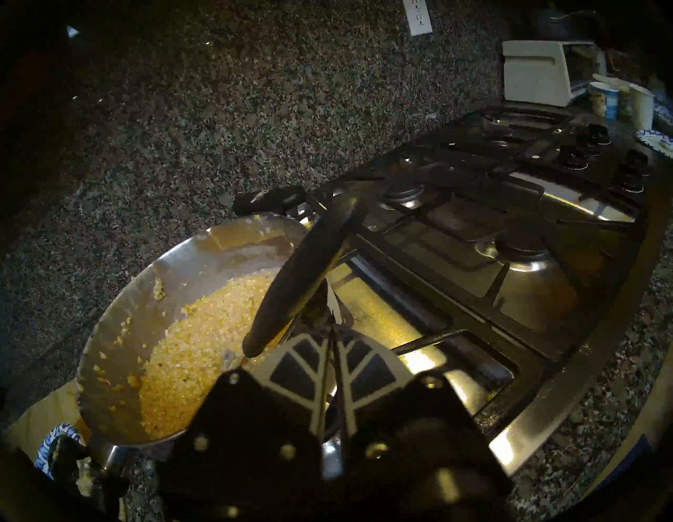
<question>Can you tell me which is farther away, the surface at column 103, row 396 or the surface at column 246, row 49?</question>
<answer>The surface at column 246, row 49, it's more distant.</answer>
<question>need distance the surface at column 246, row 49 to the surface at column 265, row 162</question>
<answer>~21.2 centimetres</answer>
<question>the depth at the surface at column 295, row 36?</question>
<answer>The camera is 42.8 centimetres from the surface at column 295, row 36.</answer>
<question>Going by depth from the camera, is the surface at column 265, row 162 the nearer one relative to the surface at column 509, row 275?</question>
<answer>No.</answer>
